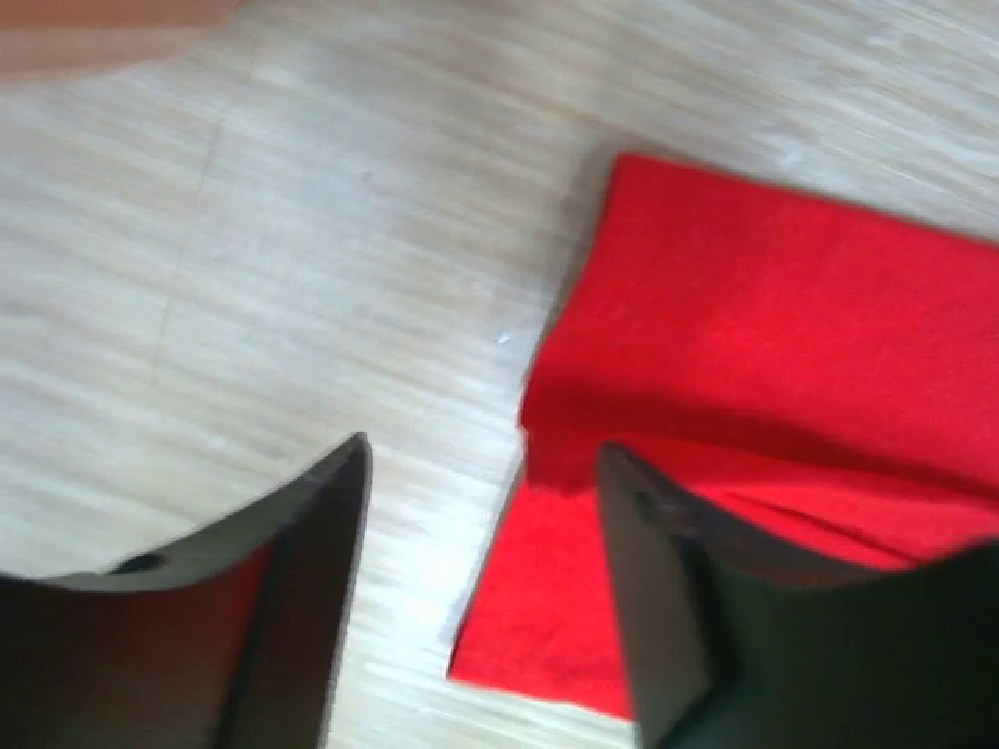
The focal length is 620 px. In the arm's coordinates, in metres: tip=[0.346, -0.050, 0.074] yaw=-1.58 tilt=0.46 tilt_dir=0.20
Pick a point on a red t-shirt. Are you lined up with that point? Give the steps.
Red t-shirt: pixel (750, 314)
Where the gripper would land: (507, 359)
Offset right in the image ≈ 0.074 m
Offset up in the image ≈ 0.020 m
Image right, in the arm's axes = (cos(yaw), sin(yaw)) = (cos(-1.58), sin(-1.58)) = (-0.009, -1.000)
Image up, in the arm's axes = (-sin(yaw), cos(yaw)) = (1.000, -0.009)
Move = offset right × image right + offset up × image up = 0.074 × (-0.009, -1.000) + 0.020 × (1.000, -0.009) = (0.019, -0.074) m
Goal = tip + move = (0.346, -0.050) + (0.019, -0.074) = (0.365, -0.124) m
Distance to move = √(0.019² + (-0.074)²) = 0.076 m
Lined up (within 0.02 m)? 0.076 ≥ 0.02, so no
